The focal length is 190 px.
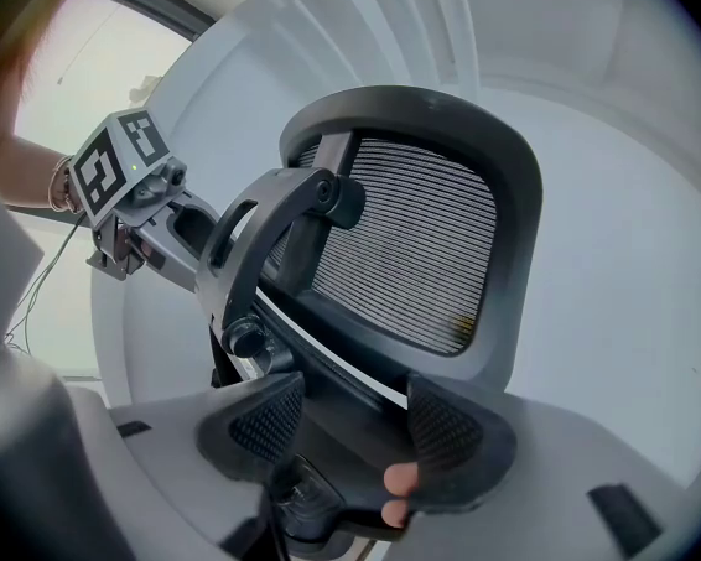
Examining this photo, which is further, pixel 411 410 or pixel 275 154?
pixel 275 154

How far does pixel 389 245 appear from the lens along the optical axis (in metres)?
0.113

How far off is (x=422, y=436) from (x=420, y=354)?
0.042m

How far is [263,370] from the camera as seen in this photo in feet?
0.303

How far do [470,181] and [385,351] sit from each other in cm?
11.6

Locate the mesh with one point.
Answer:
(410, 250)

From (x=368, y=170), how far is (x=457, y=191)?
0.060 m

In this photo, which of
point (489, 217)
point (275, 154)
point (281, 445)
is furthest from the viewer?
point (275, 154)

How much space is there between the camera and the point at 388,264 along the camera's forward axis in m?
0.113

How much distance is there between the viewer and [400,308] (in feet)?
0.357

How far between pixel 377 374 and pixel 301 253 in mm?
87

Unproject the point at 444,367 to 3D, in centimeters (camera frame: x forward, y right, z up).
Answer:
(9.0, 5.1, -4.8)

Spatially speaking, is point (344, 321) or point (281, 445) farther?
point (344, 321)

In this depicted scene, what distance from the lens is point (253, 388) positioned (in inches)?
2.42

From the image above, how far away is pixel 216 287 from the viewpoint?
3.77 inches

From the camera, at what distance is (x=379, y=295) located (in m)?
0.113

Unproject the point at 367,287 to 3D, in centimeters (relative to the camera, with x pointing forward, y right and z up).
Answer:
(11.6, 1.0, -0.5)

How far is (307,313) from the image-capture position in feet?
0.374
